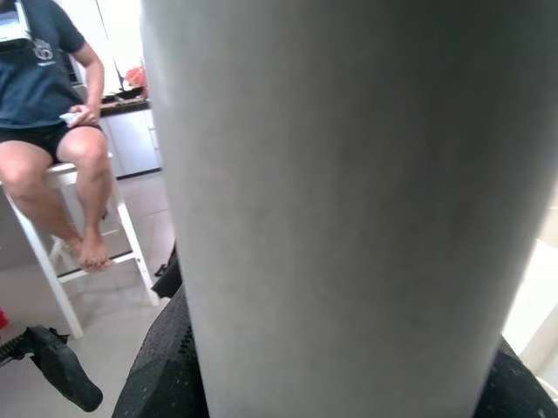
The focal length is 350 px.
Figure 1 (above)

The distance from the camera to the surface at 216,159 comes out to 4.8 centimeters.
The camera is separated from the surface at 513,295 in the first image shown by 5.8 centimeters.
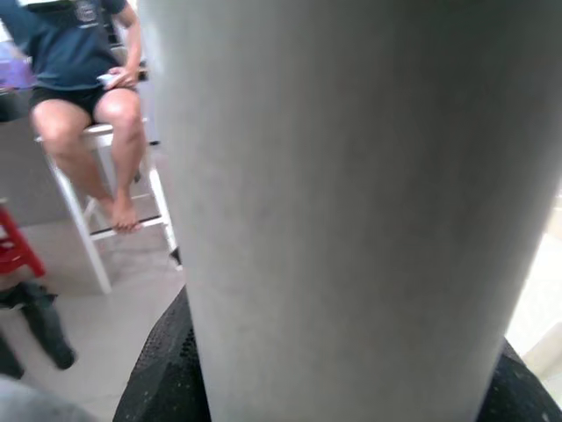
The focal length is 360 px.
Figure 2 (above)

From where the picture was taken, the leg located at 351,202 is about 4.7 centimeters away.
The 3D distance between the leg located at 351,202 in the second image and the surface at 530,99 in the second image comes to 2.4 centimeters.
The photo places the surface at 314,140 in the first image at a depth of 4.4 centimeters.
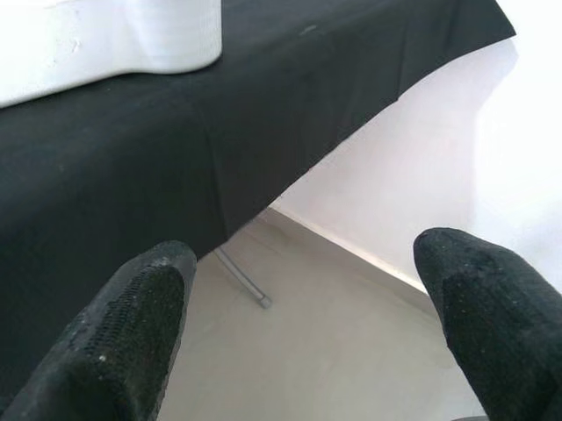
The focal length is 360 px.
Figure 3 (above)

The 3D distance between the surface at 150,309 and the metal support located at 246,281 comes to 95.8 centimeters.
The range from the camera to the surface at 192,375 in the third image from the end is 6.3 centimeters.
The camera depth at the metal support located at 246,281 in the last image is 100.8 centimeters.
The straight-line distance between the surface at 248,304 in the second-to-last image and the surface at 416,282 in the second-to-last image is 2.5 centimeters.
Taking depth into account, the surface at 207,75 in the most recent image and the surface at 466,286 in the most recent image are 18.4 centimeters apart.
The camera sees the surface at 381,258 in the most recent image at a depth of 94.9 centimeters.
